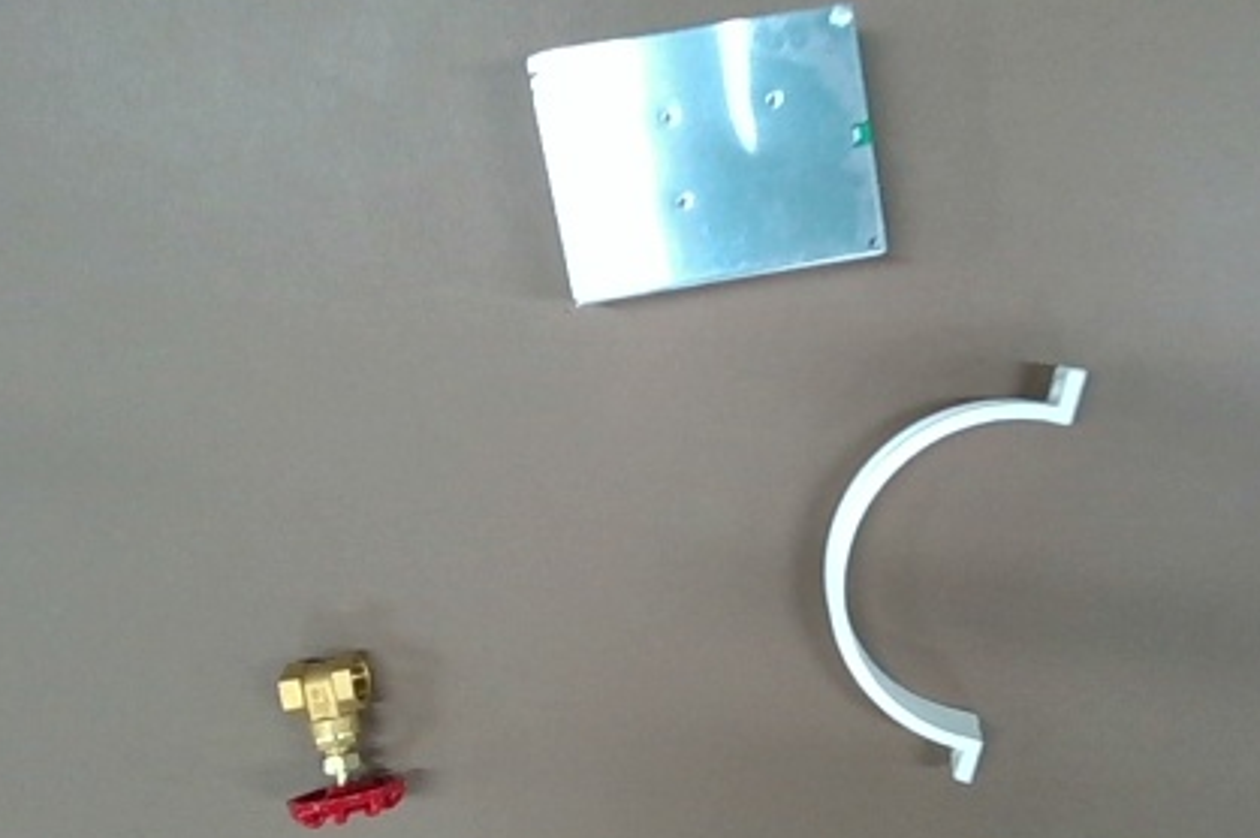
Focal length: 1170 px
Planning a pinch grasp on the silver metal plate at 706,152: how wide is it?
12.9 cm
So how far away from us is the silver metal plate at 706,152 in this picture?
47.0 cm
